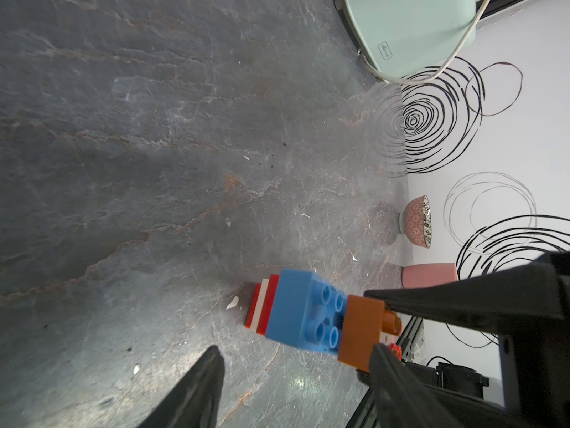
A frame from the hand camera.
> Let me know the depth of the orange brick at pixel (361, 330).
Maybe 11.9 cm.
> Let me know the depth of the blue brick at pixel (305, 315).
Maybe 10.9 cm.
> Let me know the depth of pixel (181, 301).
Maybe 14.5 cm.
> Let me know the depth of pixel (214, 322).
Maybe 16.1 cm.
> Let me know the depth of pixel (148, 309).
Maybe 13.1 cm.
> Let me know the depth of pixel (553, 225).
Maybe 52.5 cm.
